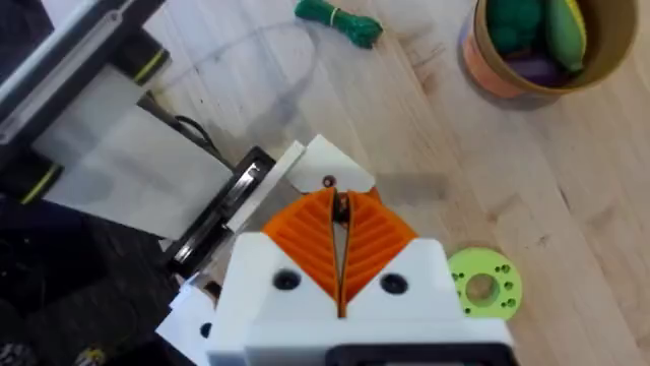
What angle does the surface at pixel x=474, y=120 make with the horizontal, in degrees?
0°.
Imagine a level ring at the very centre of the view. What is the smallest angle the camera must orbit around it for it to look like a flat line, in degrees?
87°.
